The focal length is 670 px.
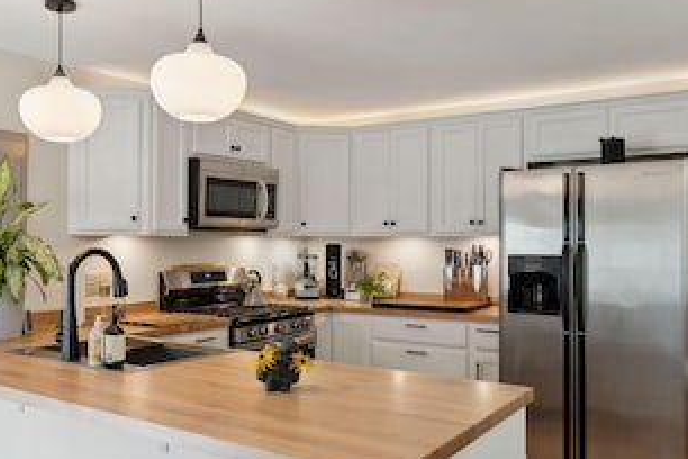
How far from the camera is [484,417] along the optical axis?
179 cm

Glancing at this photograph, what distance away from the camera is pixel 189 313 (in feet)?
13.9

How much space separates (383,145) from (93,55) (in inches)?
91.8

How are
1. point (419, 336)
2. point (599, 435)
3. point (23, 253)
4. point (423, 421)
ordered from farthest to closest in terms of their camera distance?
1. point (419, 336)
2. point (599, 435)
3. point (23, 253)
4. point (423, 421)

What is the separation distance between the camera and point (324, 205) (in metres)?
5.31

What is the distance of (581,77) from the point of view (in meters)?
4.27

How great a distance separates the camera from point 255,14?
2.95m

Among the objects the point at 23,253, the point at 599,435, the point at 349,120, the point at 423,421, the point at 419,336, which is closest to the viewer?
the point at 423,421

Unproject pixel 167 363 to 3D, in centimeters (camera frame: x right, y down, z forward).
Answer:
(-66, 49, 243)

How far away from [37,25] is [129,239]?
60.0 inches

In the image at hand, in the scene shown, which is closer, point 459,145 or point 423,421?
point 423,421

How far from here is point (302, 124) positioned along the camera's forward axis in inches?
218

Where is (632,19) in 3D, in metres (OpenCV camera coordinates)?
(1.27, -0.94, 3.17)

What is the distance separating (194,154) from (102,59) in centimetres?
84

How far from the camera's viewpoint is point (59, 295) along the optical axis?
11.9 ft

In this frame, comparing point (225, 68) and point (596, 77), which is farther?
point (596, 77)

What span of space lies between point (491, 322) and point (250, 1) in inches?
101

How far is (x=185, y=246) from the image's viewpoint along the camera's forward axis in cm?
462

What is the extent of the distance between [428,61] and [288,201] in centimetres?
180

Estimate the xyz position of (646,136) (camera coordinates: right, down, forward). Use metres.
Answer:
(1.76, -0.55, 4.18)

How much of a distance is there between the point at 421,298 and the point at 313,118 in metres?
1.71

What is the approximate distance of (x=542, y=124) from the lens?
177 inches

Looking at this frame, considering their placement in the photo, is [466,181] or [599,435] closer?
[599,435]
